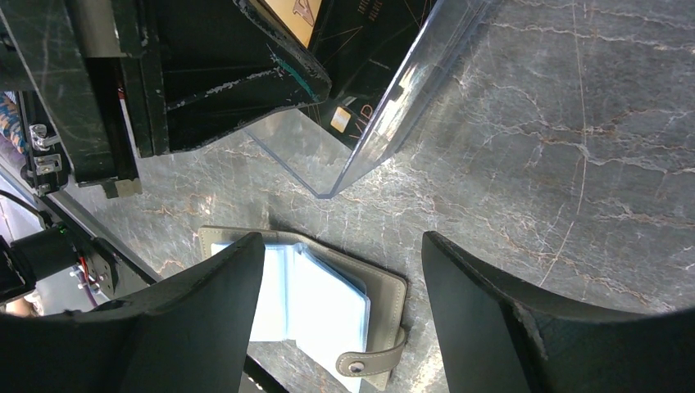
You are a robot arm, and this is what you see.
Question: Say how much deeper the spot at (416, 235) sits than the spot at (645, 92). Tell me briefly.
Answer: 7.6 cm.

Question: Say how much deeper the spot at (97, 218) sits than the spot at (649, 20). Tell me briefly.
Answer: 33.7 cm.

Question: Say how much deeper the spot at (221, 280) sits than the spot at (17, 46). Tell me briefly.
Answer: 2.6 cm.

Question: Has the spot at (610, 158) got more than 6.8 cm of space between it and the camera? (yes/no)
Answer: Yes

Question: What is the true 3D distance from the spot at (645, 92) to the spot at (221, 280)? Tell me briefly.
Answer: About 16.1 cm apart.

